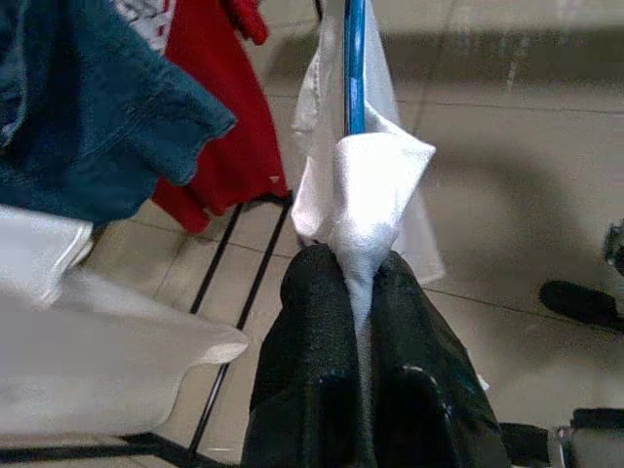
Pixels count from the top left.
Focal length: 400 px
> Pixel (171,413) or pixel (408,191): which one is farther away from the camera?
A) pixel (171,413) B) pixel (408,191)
A) pixel (171,413)
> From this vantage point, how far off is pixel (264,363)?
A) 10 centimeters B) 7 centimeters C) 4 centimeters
B) 7 centimeters
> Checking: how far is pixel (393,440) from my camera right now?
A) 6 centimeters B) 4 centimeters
A) 6 centimeters
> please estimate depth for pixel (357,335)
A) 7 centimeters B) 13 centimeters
A) 7 centimeters
